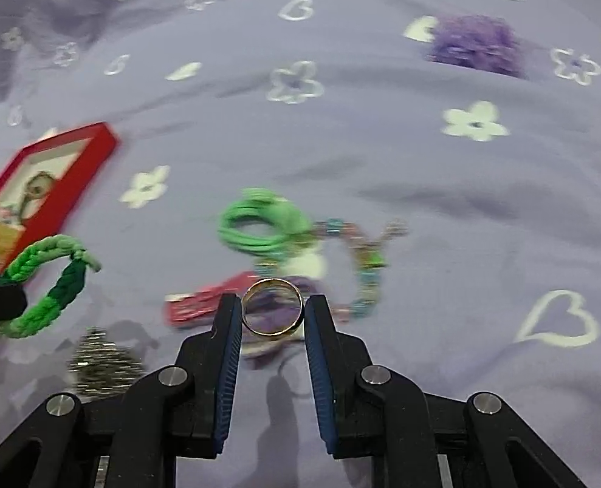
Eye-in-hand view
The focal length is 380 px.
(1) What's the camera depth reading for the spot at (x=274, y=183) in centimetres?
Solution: Close to 23.3 centimetres.
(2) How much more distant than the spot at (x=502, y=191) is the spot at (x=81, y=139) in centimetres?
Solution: Looks like 16.8 centimetres.
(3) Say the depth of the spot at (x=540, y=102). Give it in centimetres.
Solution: Estimated at 20.0 centimetres.
